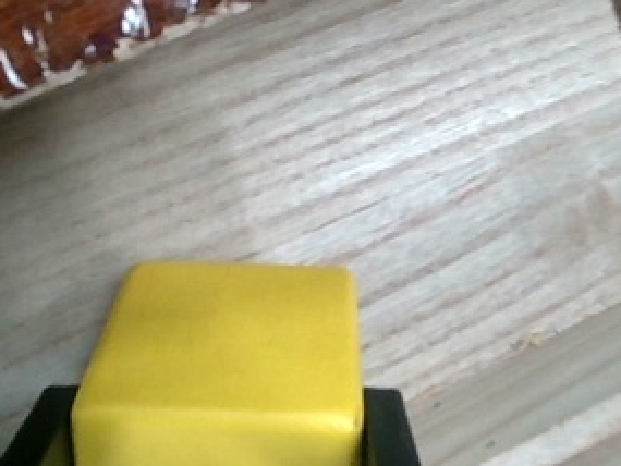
Prompt: What distance is the point at (234, 86) from the camera at? Reply in plain English.
Response: 20.9 cm.

Prompt: Point to a yellow block, then give the depth in centimeters. Write 'NOT_FOUND' for anything that's not in the picture.
Response: (225, 445), 14.7 cm

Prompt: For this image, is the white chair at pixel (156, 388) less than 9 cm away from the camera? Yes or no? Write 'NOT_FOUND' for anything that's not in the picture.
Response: NOT_FOUND

Prompt: Say the depth of the point at (275, 168). Reply in plain English.
Response: About 21.6 cm from the camera.

